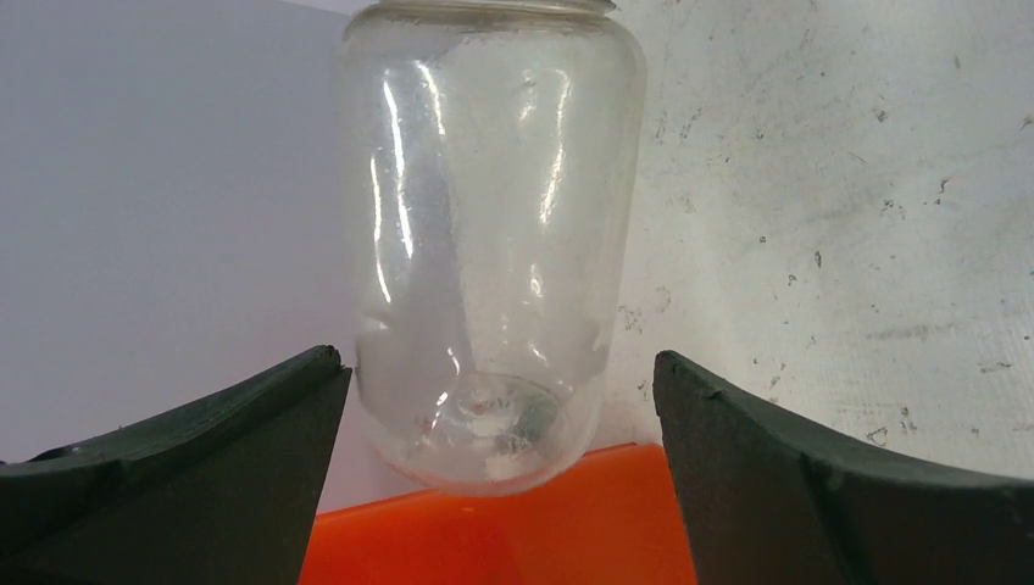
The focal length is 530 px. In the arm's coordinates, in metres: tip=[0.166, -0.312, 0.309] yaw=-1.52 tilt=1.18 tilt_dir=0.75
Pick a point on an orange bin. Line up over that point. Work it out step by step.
Orange bin: at (590, 529)
Where the gripper would land: (936, 303)
Offset right in the picture: about -0.176 m
Offset up in the picture: about -0.191 m
Picture right, in the arm's axes = (cos(yaw), sin(yaw)) = (cos(-1.52), sin(-1.52)) = (0.051, -0.999)
Picture up, in the arm's axes = (-sin(yaw), cos(yaw)) = (0.999, 0.051)
Move = offset right * picture right + offset up * picture up = -0.176 * (0.051, -0.999) + (-0.191) * (0.999, 0.051) = (-0.200, 0.166) m
New position = tip + move = (0.166, -0.312) + (-0.200, 0.166) = (-0.034, -0.146) m
Distance to move = sqrt((-0.200)^2 + 0.166^2) = 0.260 m
Lined up already (within 0.02 m)? 0.260 >= 0.02, so no
